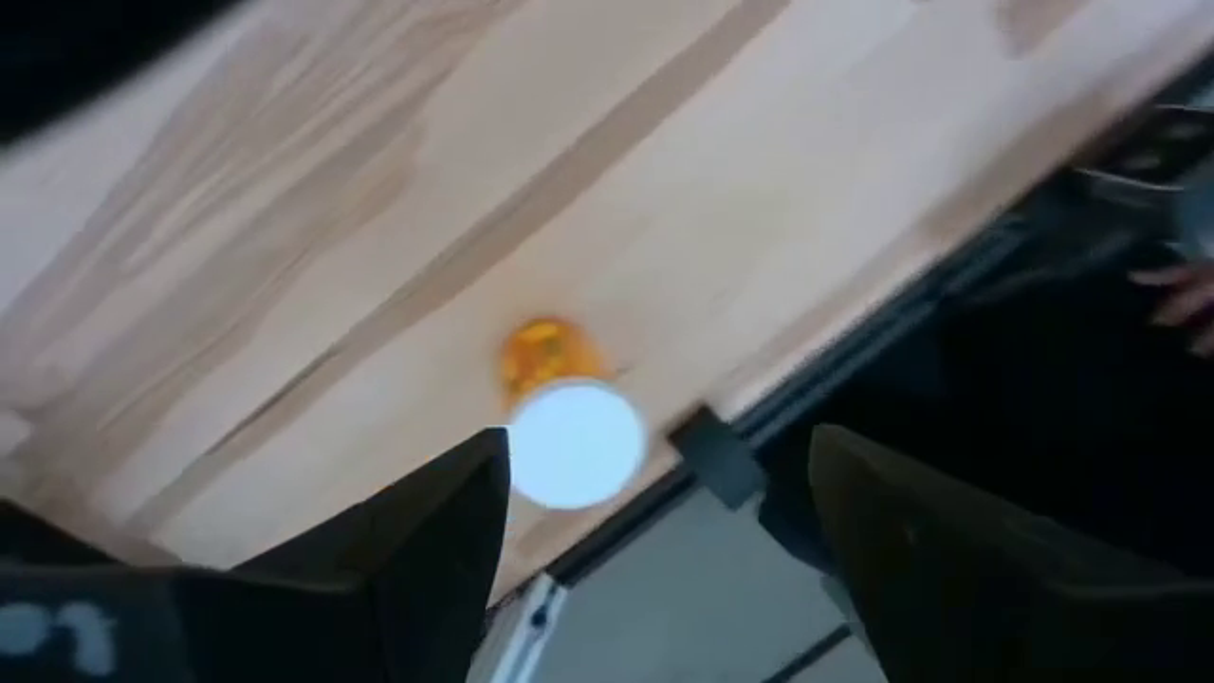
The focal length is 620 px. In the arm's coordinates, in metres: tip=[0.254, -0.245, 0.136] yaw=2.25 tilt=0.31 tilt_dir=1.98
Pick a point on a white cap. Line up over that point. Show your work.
White cap: at (575, 427)
Spot straight below the gripper: (528, 247)
Gap right in the picture ≈ 0.002 m
Gap up in the picture ≈ -0.040 m
Picture right, in the arm's axes = (cos(yaw), sin(yaw)) = (cos(2.25), sin(2.25)) = (-0.628, 0.778)
Picture up, in the arm's axes = (-sin(yaw), cos(yaw)) = (-0.778, -0.628)
Move = gap right * picture right + gap up * picture up = 0.002 * (-0.628, 0.778) + (-0.040) * (-0.778, -0.628) = (0.030, 0.027) m
Target = tip + move = (0.254, -0.245) + (0.030, 0.027) = (0.284, -0.218) m
Distance to move = sqrt(0.030^2 + 0.027^2) = 0.040 m
Already lined up (within 0.02 m)? 0.040 >= 0.02, so no
